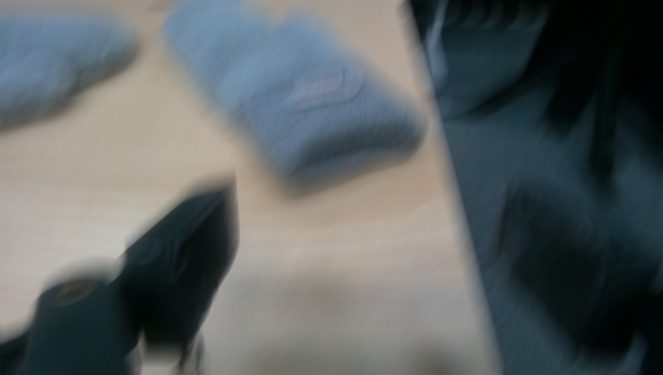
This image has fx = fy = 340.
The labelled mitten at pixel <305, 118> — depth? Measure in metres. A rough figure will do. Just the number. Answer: 0.16
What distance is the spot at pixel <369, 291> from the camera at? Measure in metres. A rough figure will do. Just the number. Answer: 0.13
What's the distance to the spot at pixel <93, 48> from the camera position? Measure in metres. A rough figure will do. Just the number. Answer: 0.23
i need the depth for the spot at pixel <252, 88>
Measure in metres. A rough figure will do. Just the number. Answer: 0.18
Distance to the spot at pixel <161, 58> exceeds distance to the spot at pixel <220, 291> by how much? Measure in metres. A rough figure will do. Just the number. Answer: 0.13
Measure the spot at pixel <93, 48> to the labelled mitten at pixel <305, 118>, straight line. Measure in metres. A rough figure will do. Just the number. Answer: 0.18
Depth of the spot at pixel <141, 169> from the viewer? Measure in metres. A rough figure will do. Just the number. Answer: 0.17
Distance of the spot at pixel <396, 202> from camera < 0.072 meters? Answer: nope
